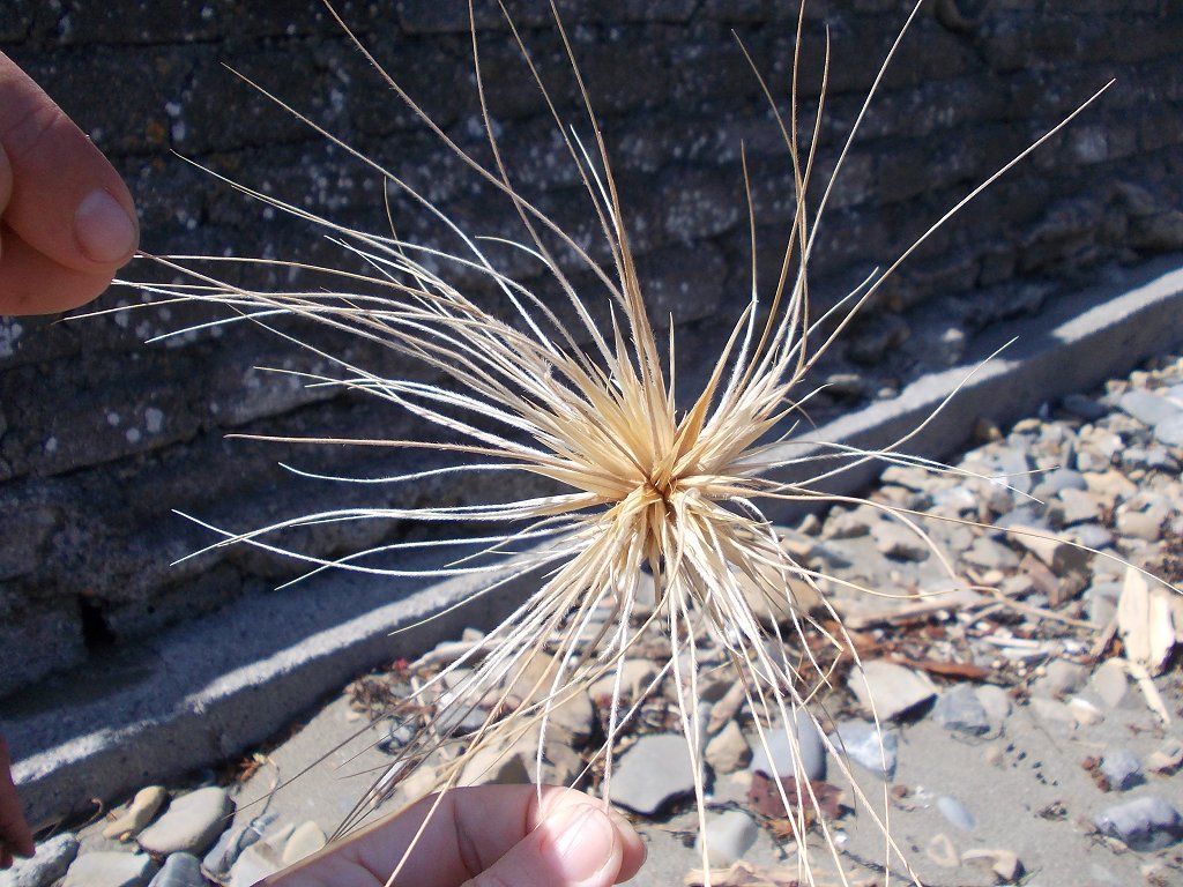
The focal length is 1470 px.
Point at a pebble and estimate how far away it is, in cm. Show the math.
Pixel: (190, 824)
Edge pixels: (144, 848), (230, 799)
Apparent size = sqrt((230 - 144)^2 + (848 - 799)^2) = 99 px
True size: about 6.5 cm
Depth = focal length * true size / apparent size = 1470 * 6.5 / 99 = 96.5 cm
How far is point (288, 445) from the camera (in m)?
1.111
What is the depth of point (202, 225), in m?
1.033
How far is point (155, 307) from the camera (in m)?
1.016
